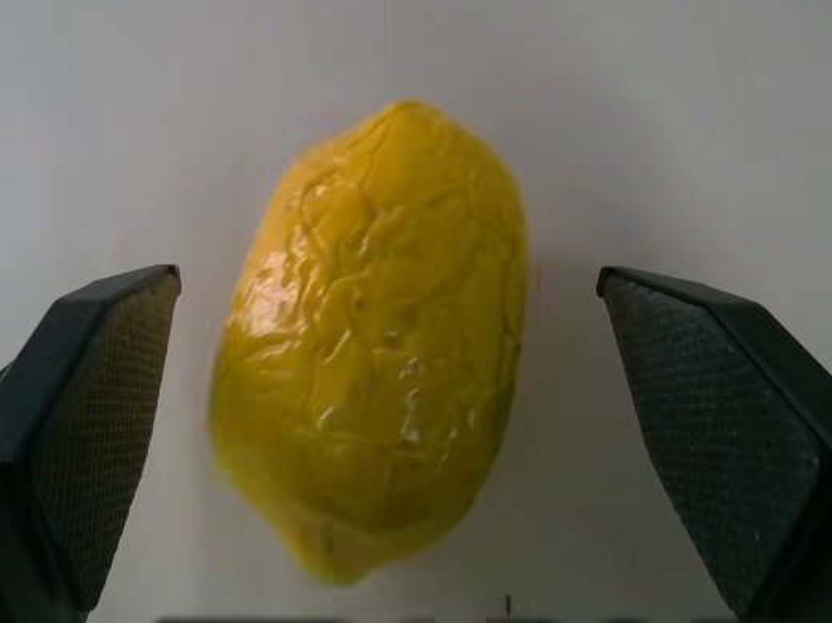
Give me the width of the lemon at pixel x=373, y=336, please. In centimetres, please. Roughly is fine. Somewhere near 4 centimetres.
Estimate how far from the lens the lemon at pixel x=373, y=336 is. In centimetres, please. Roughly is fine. About 8 centimetres.
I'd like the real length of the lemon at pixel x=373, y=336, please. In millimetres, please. I'd guess 73 millimetres.
